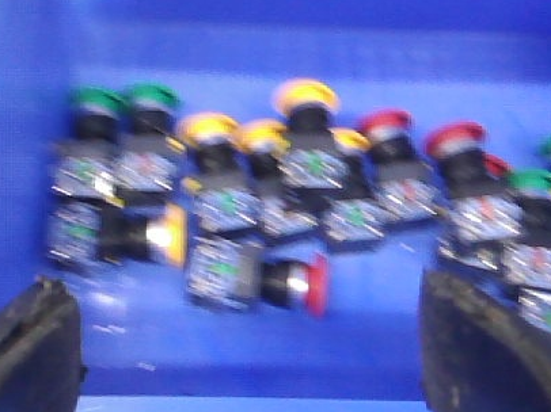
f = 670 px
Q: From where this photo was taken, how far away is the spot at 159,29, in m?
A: 0.480
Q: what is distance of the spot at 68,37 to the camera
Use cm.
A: 42.9
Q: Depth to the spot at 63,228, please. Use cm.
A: 37.7
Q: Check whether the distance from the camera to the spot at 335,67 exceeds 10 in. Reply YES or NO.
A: YES
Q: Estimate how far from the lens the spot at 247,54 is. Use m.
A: 0.479
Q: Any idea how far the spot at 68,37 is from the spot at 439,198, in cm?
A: 26.0
